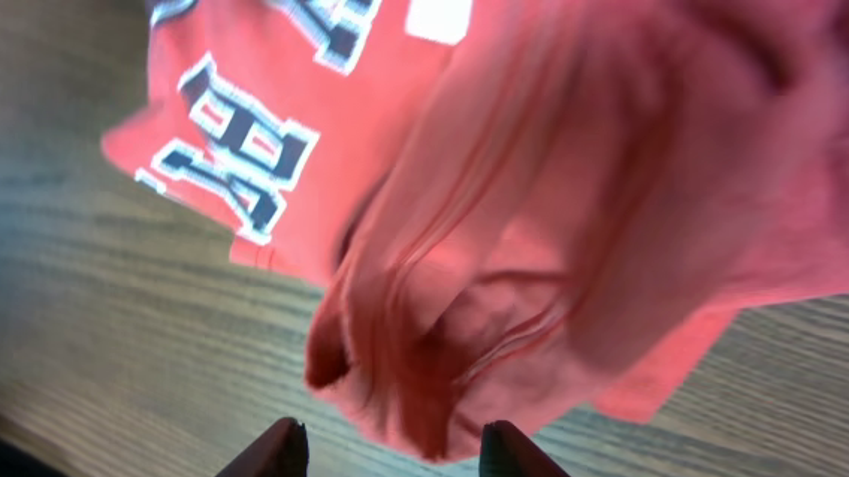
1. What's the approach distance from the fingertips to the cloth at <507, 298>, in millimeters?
64 millimeters.
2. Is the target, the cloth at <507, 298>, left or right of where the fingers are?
Right for the cloth at <507, 298>.
